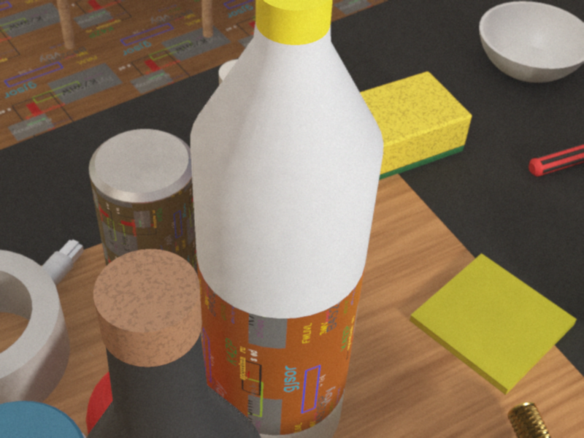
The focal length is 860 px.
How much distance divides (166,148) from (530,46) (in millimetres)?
446

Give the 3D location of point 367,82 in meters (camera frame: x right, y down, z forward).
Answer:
(0.070, -0.126, 0.798)

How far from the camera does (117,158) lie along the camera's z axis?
53.9 centimetres

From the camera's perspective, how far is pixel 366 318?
0.61m

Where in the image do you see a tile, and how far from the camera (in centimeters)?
[493, 323], 60.8 centimeters

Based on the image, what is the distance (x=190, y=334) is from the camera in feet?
0.82

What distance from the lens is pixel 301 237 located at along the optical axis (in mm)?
378

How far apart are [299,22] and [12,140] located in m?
1.90

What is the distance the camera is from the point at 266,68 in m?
0.35

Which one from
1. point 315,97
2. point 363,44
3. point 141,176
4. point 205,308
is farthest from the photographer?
point 363,44

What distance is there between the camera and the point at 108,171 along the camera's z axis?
0.53 meters

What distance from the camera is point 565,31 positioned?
2.716ft

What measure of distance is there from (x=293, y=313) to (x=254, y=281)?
0.03 meters

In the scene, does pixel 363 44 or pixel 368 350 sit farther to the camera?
pixel 363 44

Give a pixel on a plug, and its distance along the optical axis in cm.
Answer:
(63, 260), 62.1 cm

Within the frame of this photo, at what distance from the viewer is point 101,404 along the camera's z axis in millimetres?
494

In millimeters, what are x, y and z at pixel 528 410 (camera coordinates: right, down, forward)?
(148, 120, 539)

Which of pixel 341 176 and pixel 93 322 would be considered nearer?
pixel 341 176
